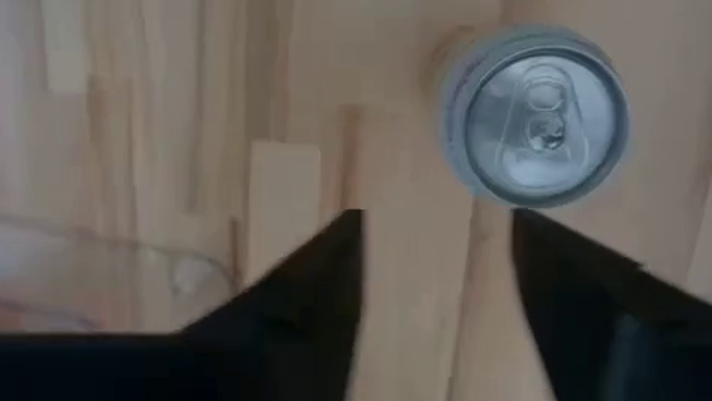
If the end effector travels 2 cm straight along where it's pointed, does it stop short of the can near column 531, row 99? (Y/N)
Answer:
Y
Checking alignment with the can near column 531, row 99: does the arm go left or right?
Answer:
right
